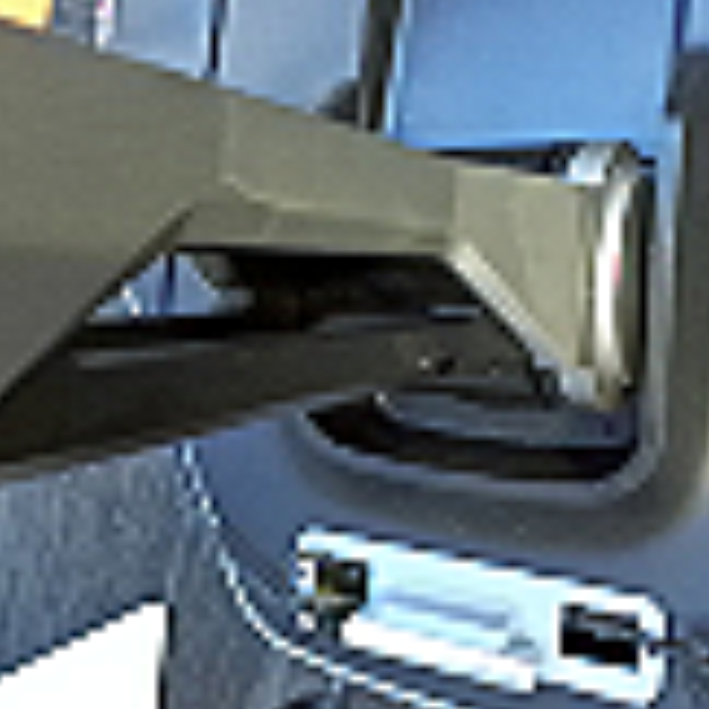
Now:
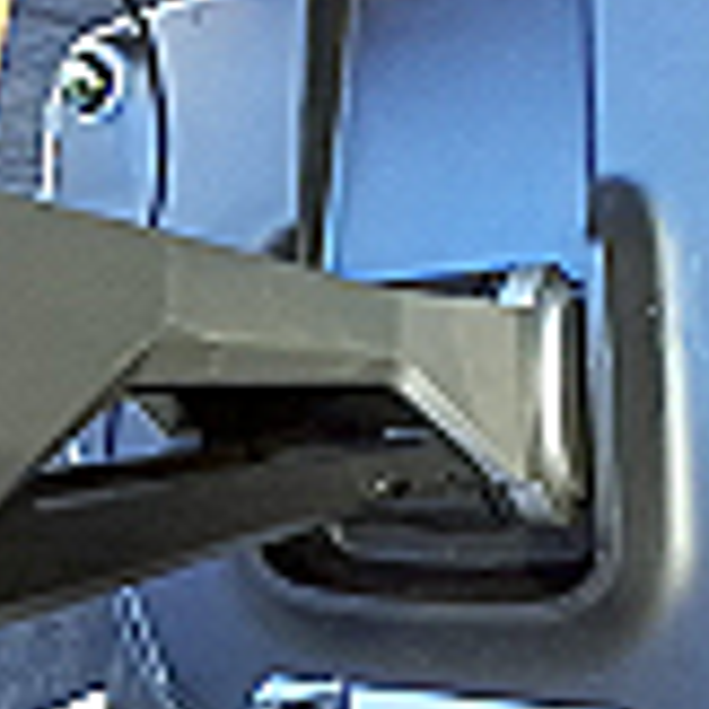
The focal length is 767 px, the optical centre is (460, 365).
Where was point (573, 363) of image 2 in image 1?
[635, 247]
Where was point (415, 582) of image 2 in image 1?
[455, 452]
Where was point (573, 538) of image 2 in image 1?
[617, 425]
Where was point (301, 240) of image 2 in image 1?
[362, 102]
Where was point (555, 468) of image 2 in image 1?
[606, 355]
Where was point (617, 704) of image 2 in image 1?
[641, 585]
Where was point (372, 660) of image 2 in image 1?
[407, 522]
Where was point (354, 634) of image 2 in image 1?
[394, 497]
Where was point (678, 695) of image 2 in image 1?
[704, 583]
